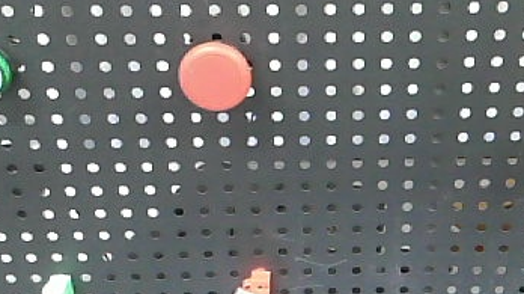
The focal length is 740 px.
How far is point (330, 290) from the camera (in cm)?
49.1
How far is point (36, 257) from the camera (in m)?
0.47
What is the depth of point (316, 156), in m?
0.45
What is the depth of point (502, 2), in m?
0.41
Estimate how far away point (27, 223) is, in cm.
46.3
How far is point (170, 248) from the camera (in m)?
0.47
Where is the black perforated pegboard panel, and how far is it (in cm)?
(188, 147), 43.9 cm
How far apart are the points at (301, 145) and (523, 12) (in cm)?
14.7
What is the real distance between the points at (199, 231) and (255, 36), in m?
0.13
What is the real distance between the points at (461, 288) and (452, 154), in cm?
9.6
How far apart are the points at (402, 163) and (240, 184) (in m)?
0.10
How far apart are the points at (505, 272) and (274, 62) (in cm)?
20.3
